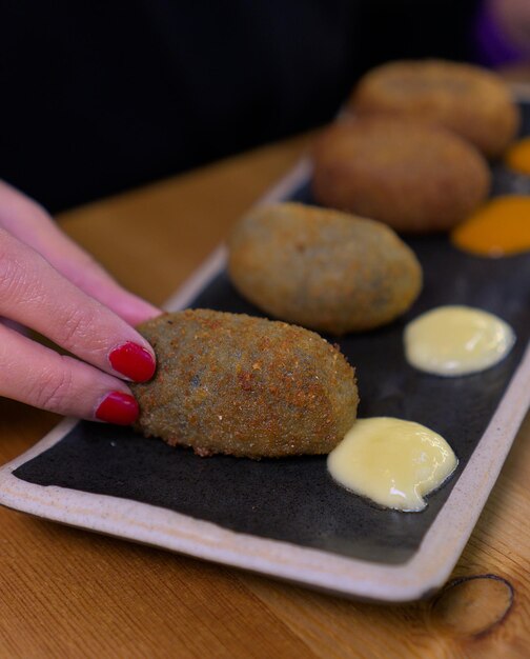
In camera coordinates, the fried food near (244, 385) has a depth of 0.348 metres.
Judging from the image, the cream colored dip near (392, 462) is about 0.034 metres long.
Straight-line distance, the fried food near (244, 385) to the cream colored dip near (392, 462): 0.046 metres.
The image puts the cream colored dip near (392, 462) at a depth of 0.340 metres.
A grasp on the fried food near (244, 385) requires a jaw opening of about 0.039 metres.
